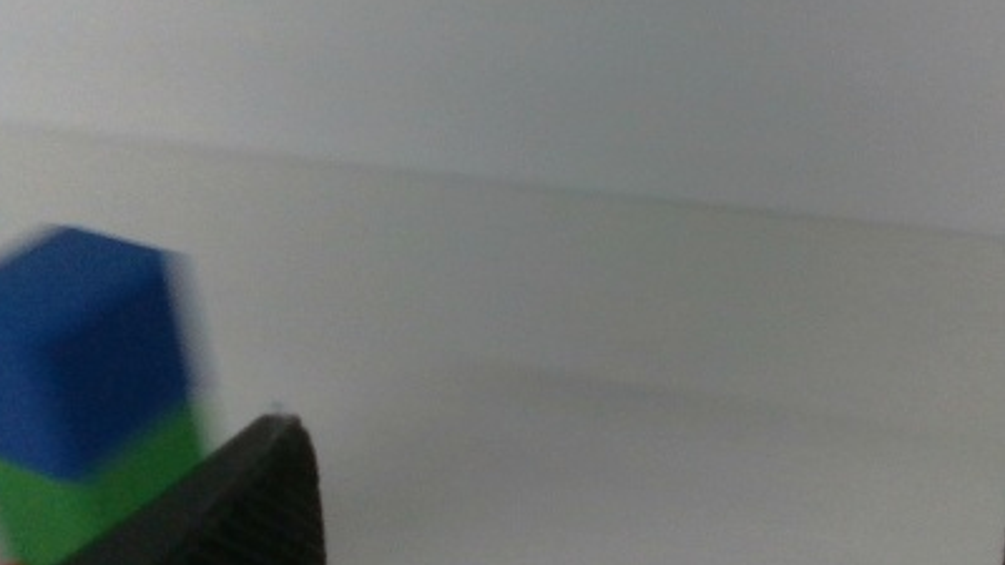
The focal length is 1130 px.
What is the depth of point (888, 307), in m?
0.543
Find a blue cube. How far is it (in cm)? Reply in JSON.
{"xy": [56, 325], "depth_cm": 31.6}
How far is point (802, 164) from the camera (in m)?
0.613
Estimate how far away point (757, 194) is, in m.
0.629
